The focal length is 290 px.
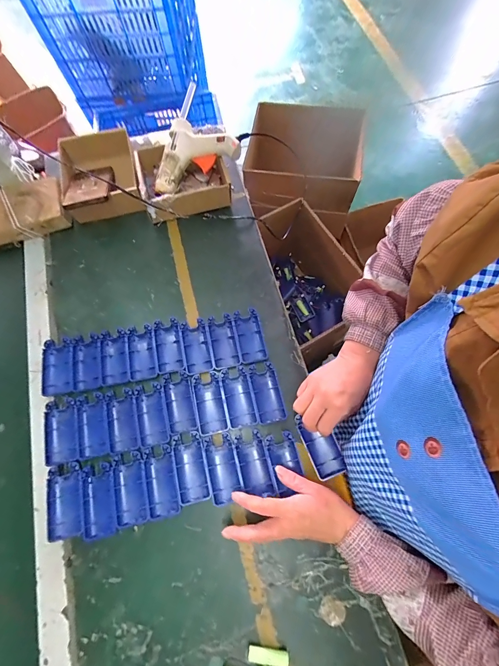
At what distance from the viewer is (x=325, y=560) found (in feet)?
1.322

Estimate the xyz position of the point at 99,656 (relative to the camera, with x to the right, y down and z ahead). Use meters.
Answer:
(-0.189, 0.408, 0.370)

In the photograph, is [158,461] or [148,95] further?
[148,95]

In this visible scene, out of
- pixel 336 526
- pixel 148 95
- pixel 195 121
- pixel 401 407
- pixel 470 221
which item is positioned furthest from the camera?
pixel 195 121

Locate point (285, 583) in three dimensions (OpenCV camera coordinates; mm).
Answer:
(49, 337, 394)

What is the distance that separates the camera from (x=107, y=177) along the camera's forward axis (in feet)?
1.916

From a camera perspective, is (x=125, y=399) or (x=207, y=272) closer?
(x=125, y=399)

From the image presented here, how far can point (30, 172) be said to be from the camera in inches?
21.73

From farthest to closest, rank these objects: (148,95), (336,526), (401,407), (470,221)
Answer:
1. (148,95)
2. (336,526)
3. (401,407)
4. (470,221)

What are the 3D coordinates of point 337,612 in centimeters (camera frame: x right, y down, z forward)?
(11.4, 36.5, 38.4)

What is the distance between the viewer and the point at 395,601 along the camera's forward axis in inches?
12.71

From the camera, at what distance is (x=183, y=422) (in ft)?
1.490

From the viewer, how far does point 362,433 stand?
0.344 meters

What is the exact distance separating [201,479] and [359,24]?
111.33 inches

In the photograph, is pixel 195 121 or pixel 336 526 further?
pixel 195 121

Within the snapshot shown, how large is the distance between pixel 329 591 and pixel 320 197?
90.7cm

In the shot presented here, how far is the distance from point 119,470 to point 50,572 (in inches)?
5.80

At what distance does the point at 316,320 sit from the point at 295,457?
0.448 m

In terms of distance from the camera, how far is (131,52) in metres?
0.992

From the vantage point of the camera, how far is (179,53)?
1018 millimetres

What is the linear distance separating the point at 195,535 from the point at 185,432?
141 mm

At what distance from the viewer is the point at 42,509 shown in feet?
1.374

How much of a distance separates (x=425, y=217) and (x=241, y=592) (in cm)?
52.4
